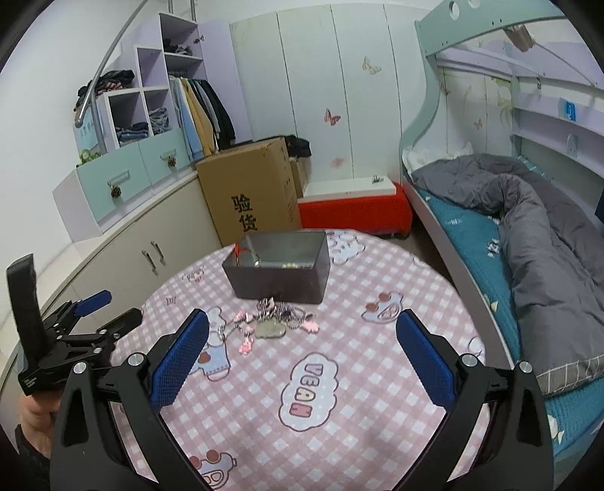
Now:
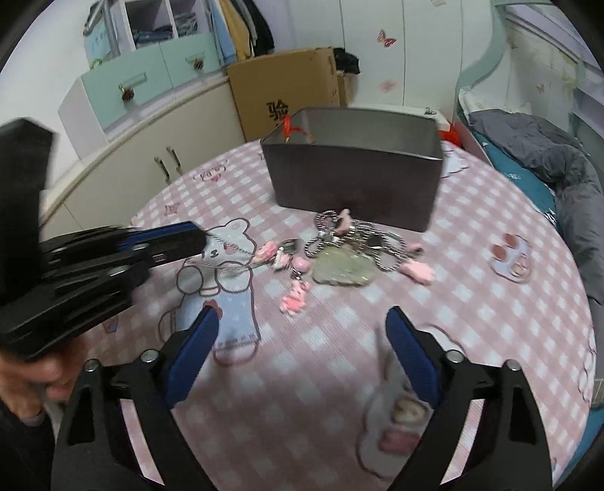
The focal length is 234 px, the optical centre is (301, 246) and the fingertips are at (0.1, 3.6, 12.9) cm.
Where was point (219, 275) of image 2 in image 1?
[207, 339]
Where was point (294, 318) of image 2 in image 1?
[246, 355]
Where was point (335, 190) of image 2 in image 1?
[265, 288]
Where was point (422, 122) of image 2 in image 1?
[320, 236]
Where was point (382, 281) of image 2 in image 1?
[291, 334]
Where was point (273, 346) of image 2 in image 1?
[236, 369]
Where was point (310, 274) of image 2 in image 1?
[253, 334]
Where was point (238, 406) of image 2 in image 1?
[220, 399]
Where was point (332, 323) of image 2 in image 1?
[264, 356]
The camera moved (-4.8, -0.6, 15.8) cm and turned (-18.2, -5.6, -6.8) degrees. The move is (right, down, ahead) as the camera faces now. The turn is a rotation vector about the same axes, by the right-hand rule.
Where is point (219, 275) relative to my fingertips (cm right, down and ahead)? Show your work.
Match in image 1: (207, 339)
Lens distortion: too large to triangulate
Depth ~ 17.8 cm
Right of the camera ~ -6.5 cm
Down from the camera ~ 2.4 cm
Offset = (right, down, depth) - fingertips = (-6.5, 2.4, 17.8) - (0.1, 3.6, 12.9) = (-6.6, -1.2, 4.9) cm
If I closed now, would that point be between the fingertips? no
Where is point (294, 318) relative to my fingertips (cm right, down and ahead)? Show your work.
Match in image 1: (246, 355)
Lens distortion: too large to triangulate
Depth ~ 14.7 cm
Right of the camera ~ -0.5 cm
Down from the camera ~ 4.7 cm
Offset = (right, down, depth) - fingertips = (-0.5, 4.7, 14.7) - (0.1, 3.6, 12.9) = (-0.6, 1.1, 1.8) cm
If I closed now, would that point be between the fingertips? maybe
